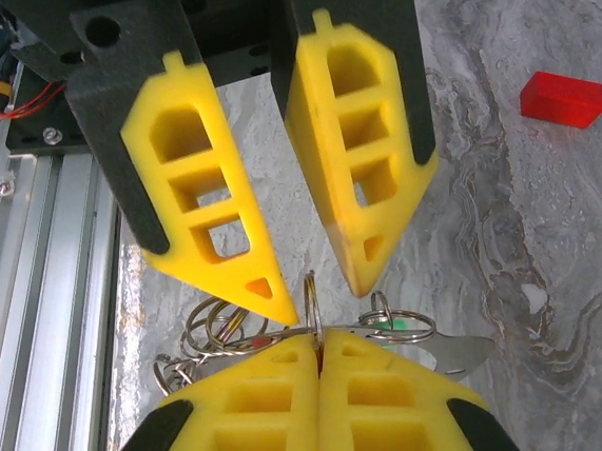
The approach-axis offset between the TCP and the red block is 28.4 cm.
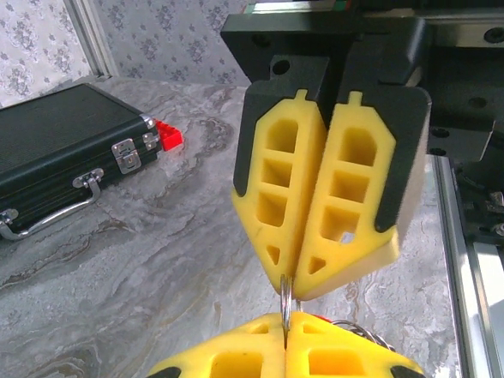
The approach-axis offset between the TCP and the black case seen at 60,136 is 31.7 cm.
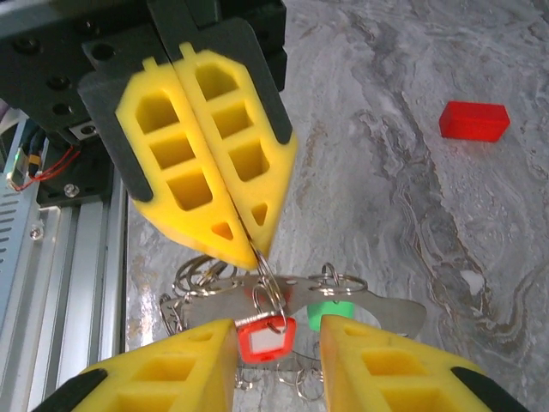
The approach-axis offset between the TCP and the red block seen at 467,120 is 28.7 cm.
